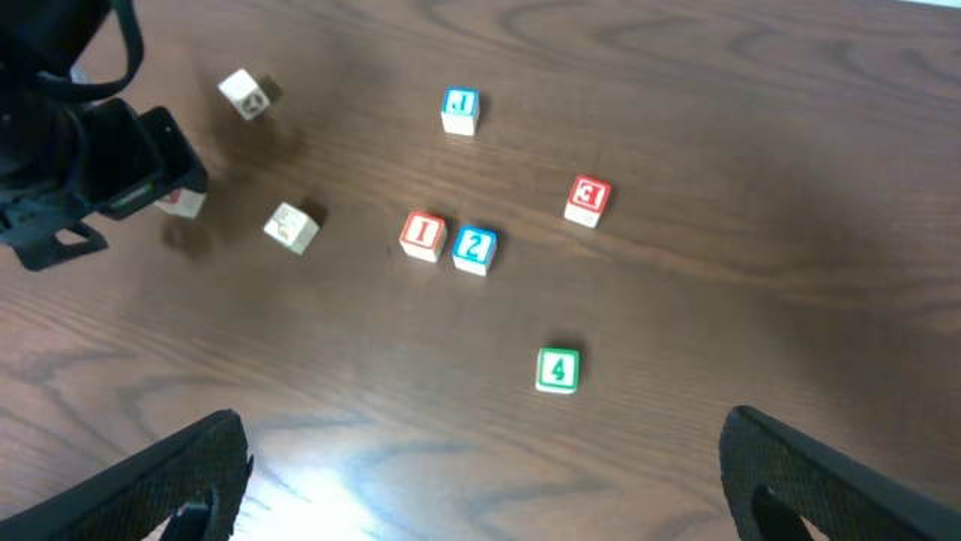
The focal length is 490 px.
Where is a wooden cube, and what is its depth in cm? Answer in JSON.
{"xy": [292, 227], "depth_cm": 42.3}
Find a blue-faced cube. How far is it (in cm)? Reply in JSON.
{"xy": [461, 98], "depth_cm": 45.5}
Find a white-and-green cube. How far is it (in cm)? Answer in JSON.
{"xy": [559, 361], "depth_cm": 37.4}
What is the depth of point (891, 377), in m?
0.385
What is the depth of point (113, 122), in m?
0.326
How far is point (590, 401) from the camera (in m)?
0.392
